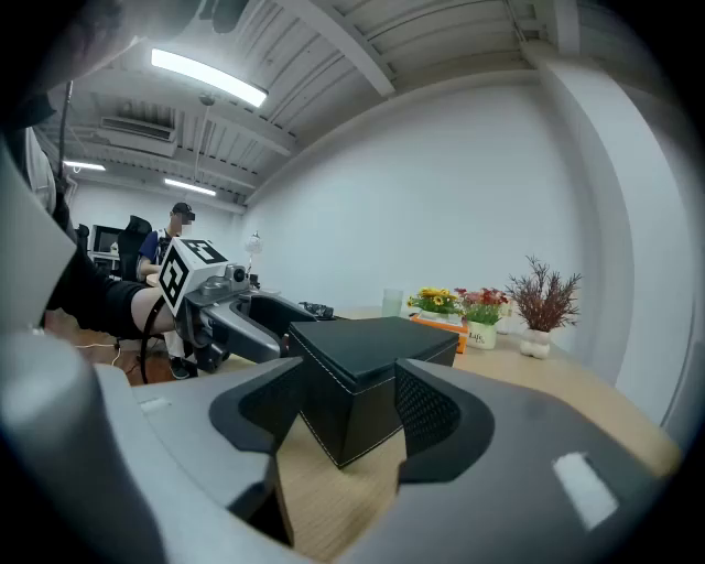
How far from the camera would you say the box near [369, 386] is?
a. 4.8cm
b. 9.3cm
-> b
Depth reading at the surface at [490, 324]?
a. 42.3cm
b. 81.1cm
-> a
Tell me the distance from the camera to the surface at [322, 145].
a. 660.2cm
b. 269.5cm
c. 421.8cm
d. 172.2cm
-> d
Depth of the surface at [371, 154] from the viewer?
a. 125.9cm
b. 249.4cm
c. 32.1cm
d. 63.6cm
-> a
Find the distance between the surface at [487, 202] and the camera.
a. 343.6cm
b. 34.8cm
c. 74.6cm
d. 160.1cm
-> c
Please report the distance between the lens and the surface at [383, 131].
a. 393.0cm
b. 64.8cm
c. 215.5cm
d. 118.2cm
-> d
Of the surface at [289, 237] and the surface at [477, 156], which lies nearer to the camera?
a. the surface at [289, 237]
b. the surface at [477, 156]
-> b
